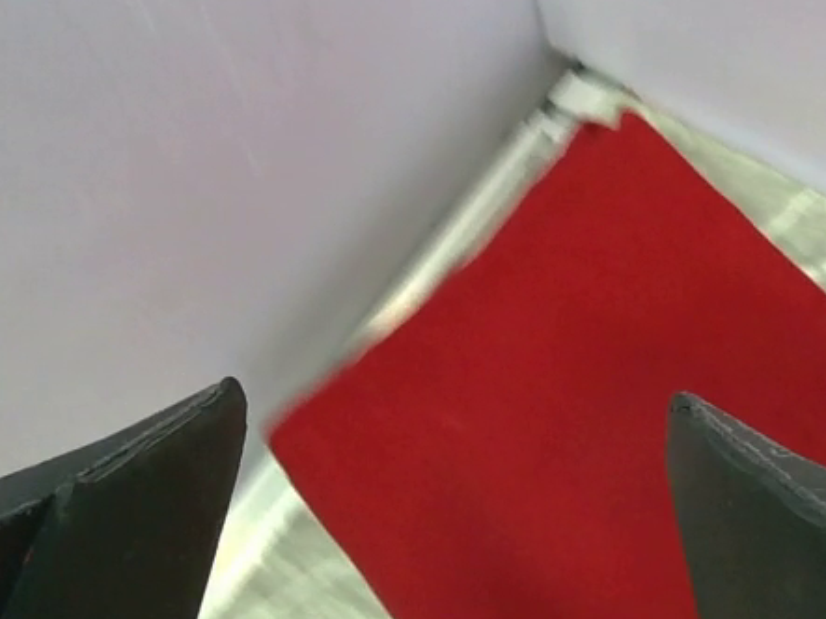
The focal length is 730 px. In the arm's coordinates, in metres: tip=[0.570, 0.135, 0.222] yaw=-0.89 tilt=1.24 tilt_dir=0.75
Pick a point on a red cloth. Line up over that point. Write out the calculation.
Red cloth: pixel (478, 459)
Going straight down, the gripper lands at: (551, 503)
Offset right in the picture ≈ -0.033 m
Offset up in the picture ≈ 0.020 m
Picture right, in the arm's axes = (cos(yaw), sin(yaw)) = (cos(-0.89), sin(-0.89)) = (0.629, -0.777)
Picture up, in the arm's axes = (-sin(yaw), cos(yaw)) = (0.777, 0.629)
Move = offset right × picture right + offset up × picture up = -0.033 × (0.629, -0.777) + 0.020 × (0.777, 0.629) = (-0.005, 0.038) m
Goal = tip + move = (0.570, 0.135) + (-0.005, 0.038) = (0.565, 0.173) m
Length of the move = √((-0.005)² + 0.038²) = 0.038 m
Already lined up (within 0.02 m)? 0.038 ≥ 0.02, so no
